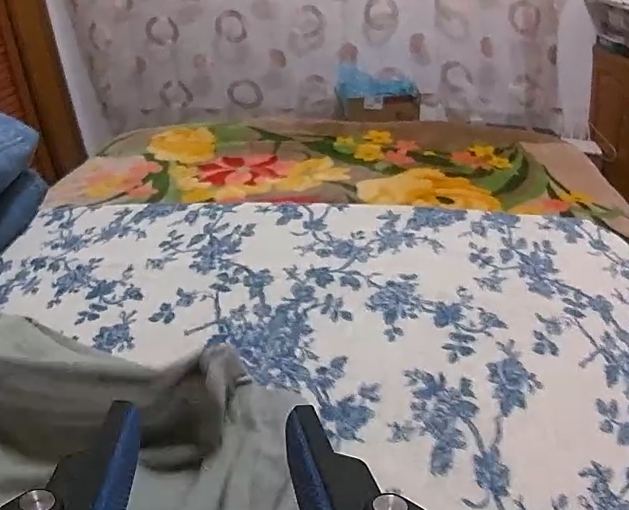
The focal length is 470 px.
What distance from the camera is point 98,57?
1.963 metres

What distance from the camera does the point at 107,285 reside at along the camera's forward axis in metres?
0.308

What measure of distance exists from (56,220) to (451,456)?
0.395m

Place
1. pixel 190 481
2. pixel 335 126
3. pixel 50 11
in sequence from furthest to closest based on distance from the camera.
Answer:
pixel 50 11 → pixel 335 126 → pixel 190 481

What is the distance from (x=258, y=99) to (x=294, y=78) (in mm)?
194

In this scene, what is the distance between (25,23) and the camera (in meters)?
1.090

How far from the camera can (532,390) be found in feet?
0.709

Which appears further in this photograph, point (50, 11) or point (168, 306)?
point (50, 11)

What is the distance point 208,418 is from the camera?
7.18 inches

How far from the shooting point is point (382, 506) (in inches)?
3.00

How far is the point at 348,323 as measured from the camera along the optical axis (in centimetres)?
26.6

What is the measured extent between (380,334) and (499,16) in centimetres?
192.0

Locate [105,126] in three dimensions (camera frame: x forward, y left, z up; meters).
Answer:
(2.184, 1.039, 0.681)

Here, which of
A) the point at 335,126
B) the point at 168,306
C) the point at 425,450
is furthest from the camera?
the point at 335,126

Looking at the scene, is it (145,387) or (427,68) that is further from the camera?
(427,68)

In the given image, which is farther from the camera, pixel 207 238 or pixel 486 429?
pixel 207 238

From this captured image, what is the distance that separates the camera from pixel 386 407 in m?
0.214

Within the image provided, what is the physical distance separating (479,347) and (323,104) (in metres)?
1.918

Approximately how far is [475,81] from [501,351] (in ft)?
6.220

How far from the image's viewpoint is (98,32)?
1.892 meters

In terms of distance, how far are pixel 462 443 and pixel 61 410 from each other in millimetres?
178

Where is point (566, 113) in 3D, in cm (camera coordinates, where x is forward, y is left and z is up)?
(185.9, -117.8, 64.7)

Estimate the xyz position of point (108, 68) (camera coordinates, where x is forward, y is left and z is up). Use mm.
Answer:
(1995, 945, 931)
